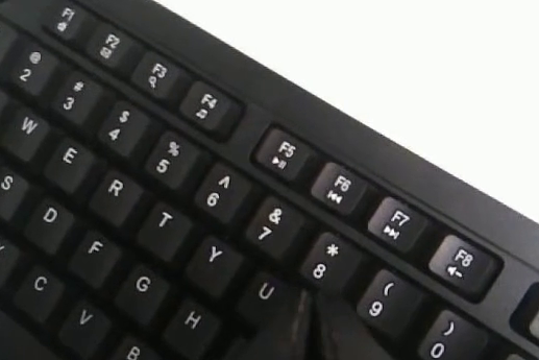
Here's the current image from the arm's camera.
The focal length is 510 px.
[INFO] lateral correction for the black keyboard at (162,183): left
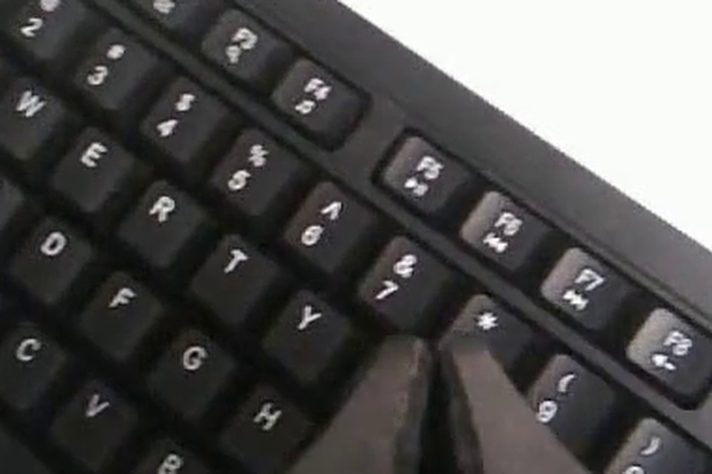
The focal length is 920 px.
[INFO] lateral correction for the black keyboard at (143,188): left
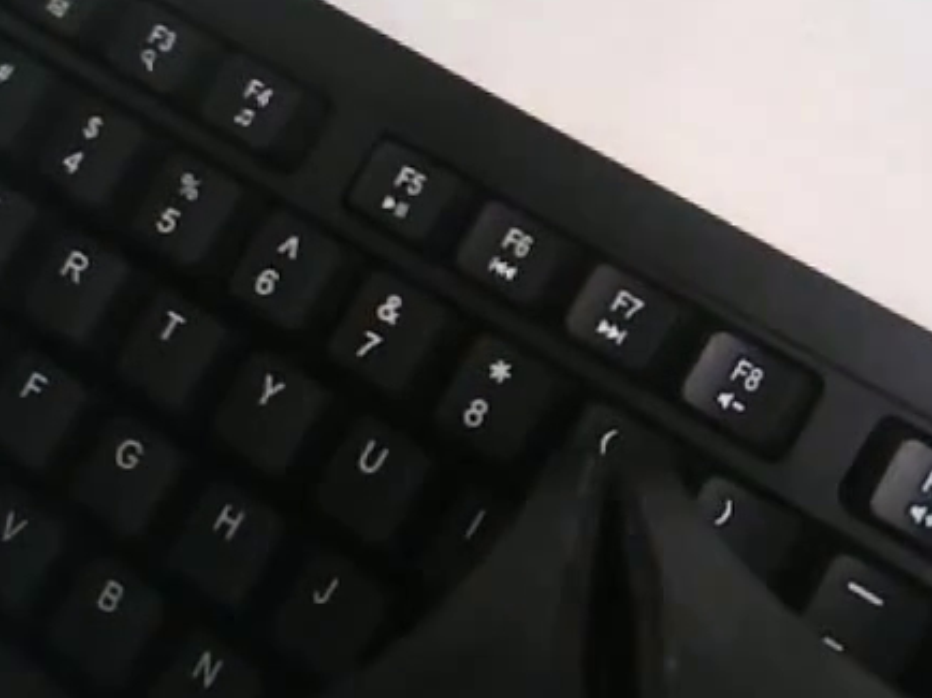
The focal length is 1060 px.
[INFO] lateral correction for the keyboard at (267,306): left
